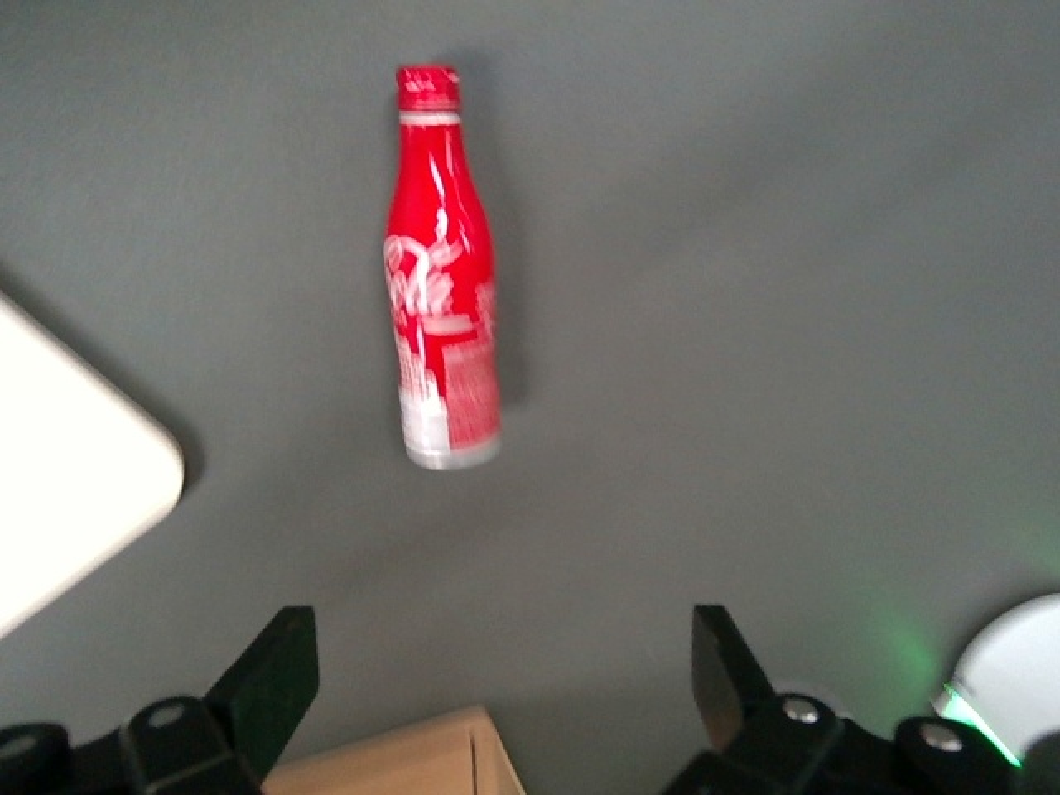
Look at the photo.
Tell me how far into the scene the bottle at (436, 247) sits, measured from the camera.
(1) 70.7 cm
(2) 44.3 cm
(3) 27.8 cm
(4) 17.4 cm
3

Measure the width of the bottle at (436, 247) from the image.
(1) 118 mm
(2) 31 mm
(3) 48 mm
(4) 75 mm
3

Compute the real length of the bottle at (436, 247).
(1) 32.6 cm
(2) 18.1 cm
2

